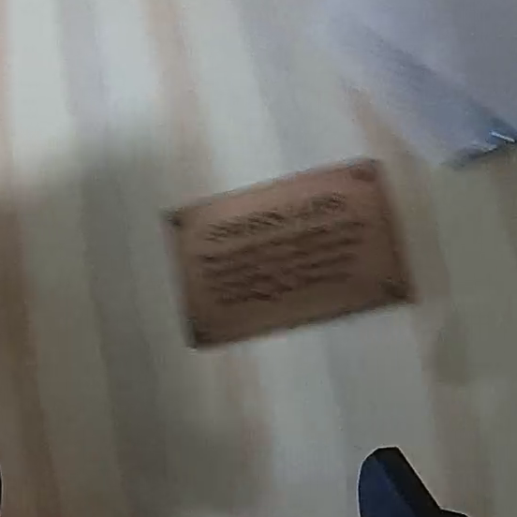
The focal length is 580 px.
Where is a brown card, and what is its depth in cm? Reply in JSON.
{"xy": [290, 253], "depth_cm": 18.1}
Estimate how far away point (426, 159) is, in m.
0.171
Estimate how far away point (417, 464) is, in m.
0.161
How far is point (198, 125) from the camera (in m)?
0.197
